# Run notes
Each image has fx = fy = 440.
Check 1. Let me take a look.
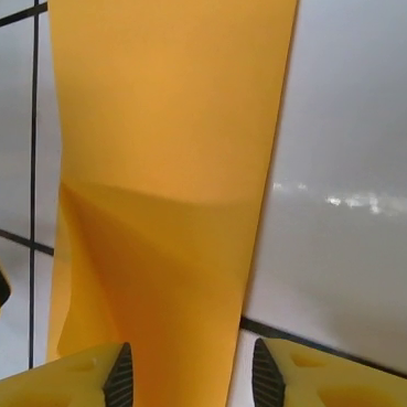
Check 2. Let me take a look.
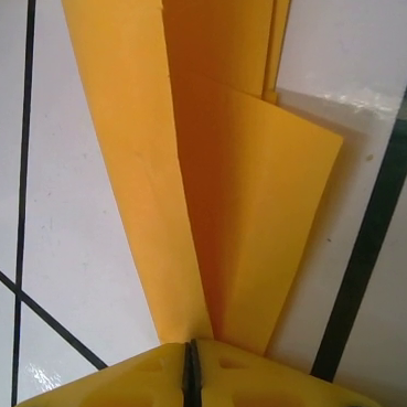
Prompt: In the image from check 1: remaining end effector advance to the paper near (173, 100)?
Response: Roughly 6.2 cm.

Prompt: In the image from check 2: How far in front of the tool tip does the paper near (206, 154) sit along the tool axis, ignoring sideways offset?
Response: Roughly 0.8 cm.

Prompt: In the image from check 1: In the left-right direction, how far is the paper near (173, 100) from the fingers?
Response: 0.5 cm left.

